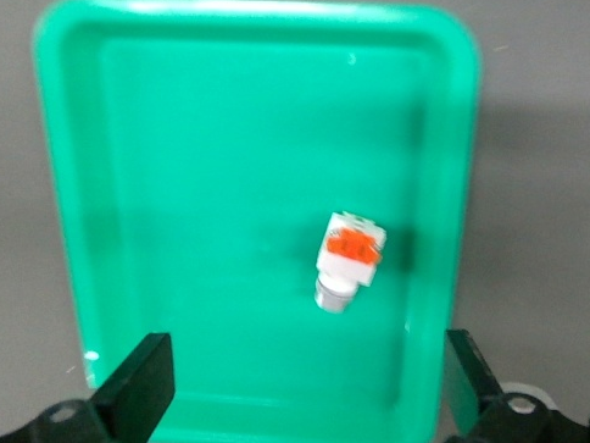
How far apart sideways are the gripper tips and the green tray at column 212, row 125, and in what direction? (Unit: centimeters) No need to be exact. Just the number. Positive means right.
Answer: -8
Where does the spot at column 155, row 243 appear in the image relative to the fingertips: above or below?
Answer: above
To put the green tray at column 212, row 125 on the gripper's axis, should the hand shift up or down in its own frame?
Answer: up
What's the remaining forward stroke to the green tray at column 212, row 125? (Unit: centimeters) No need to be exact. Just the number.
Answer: 17
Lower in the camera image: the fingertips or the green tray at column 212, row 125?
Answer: the fingertips
